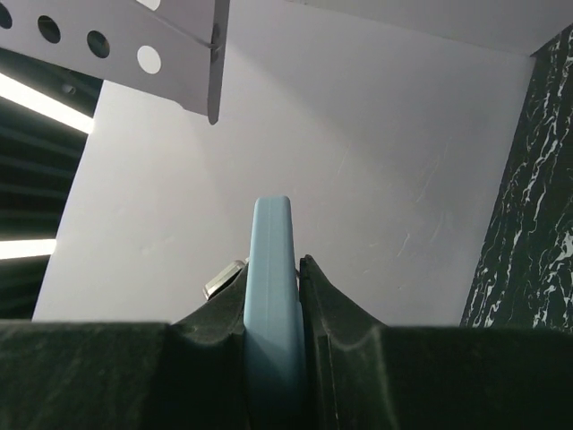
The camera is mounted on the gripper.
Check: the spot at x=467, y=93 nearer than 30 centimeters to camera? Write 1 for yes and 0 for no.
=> 0
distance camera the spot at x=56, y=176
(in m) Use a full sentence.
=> From where the picture was taken, the spot at x=56, y=176 is about 2.299 meters away.
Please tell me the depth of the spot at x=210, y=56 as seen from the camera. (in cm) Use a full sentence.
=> In this image, the depth of the spot at x=210, y=56 is roughly 21.4 centimeters.
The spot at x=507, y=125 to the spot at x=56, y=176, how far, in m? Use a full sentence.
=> distance from the spot at x=507, y=125 to the spot at x=56, y=176 is roughly 2.529 meters
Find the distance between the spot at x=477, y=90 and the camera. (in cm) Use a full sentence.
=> From the lens, the spot at x=477, y=90 is about 77.6 centimeters away.
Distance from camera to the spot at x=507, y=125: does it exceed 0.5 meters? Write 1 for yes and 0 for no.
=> 1
